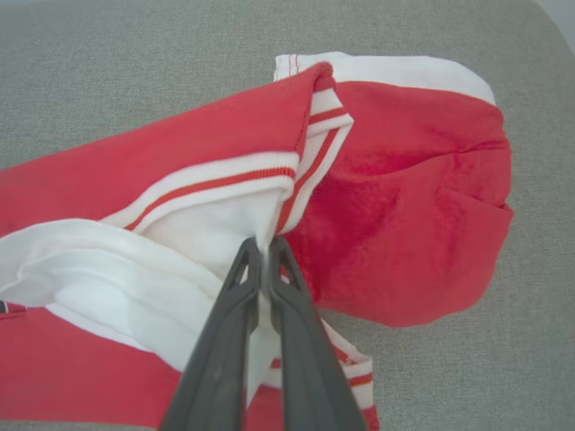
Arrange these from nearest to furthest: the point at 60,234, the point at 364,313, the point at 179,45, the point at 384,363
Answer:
the point at 60,234 < the point at 364,313 < the point at 384,363 < the point at 179,45

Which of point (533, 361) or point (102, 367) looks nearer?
point (102, 367)

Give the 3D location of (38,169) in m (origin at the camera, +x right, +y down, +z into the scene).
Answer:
(-0.176, -0.033, 0.195)

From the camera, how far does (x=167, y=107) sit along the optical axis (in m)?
0.232

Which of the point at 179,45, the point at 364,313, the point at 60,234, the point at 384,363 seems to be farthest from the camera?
the point at 179,45

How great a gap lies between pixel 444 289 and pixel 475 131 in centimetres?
9.6

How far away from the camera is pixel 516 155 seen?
249 mm

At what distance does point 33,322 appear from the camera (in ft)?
0.570

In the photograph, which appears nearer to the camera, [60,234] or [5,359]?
[60,234]

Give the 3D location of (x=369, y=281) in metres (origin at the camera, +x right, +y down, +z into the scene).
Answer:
(0.044, 0.035, 0.159)

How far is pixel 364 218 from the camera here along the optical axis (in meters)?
0.163

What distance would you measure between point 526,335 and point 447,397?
72 millimetres

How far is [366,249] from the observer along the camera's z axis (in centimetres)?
16.0

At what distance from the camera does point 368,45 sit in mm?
268

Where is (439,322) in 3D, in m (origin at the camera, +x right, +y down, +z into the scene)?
(0.104, 0.074, 0.204)

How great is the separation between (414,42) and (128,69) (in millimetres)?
262

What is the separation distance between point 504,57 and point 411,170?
9.03 inches

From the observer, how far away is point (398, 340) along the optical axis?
0.653ft

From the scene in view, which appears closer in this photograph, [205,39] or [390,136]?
[390,136]

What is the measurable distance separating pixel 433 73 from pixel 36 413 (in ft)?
1.042

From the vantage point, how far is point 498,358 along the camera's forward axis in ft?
0.656

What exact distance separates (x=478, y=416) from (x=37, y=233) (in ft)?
0.900

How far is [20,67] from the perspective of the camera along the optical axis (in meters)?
0.245
